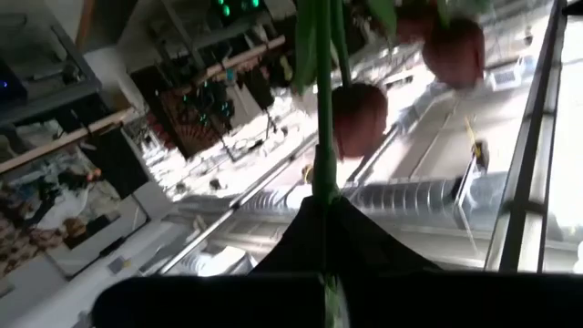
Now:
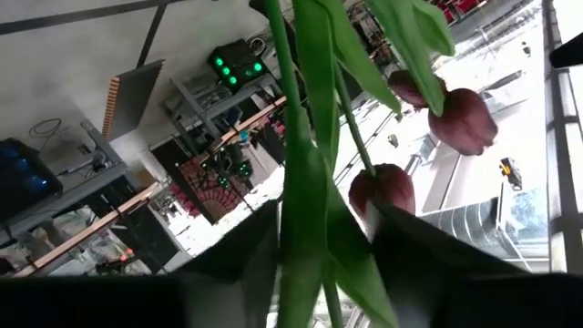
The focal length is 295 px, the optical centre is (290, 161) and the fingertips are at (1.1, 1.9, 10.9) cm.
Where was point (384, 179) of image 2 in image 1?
[358, 96]
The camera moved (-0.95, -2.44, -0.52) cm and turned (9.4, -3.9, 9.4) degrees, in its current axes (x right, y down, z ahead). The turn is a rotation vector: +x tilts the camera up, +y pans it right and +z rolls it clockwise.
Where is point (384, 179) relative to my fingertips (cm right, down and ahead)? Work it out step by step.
In image 1: (358, 96)
Lens distortion: small
With the camera's turn undone = (358, 96) rotated by (-9.4, 3.9, -9.4) degrees = (370, 133)
Shift in y = 133 - 179 = -46 px
Pixels from centre = 133 - 161 = -28 px
Depth = (focal length × move down - pixels from centre × move ahead) / shift = (295 × (-2.44) - (-28) × (-0.52)) / (-46) = (-719.8 - 14.56) / (-46) = -734.36 / (-46) = 16.0 cm
Right of the camera = (x - centre x) × depth / focal length = (384 - 290) × 16.0 / 295 = 5.1 cm
Down from the camera = (y - centre y) × depth / focal length = (179 - 161) × 16.0 / 295 = 1.0 cm
From the fingertips = (right, down, depth) - fingertips = (5.1, 1.0, 16.0) - (1.1, 1.9, 10.9) = (4.0, -0.9, 5.1) cm
Is that point where the fingertips would close? no
